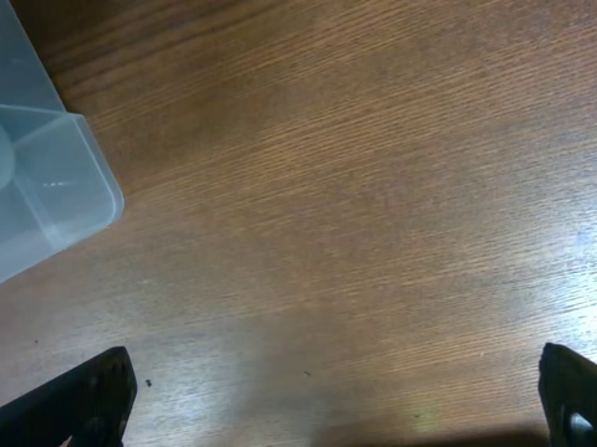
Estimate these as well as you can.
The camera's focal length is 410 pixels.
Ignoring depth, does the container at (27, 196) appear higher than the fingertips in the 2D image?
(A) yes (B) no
A

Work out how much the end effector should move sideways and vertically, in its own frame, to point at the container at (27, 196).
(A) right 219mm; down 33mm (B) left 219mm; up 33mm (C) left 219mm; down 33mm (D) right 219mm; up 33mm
C

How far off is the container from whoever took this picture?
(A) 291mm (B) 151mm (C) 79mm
A

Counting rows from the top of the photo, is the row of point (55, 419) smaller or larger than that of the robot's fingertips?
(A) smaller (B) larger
B

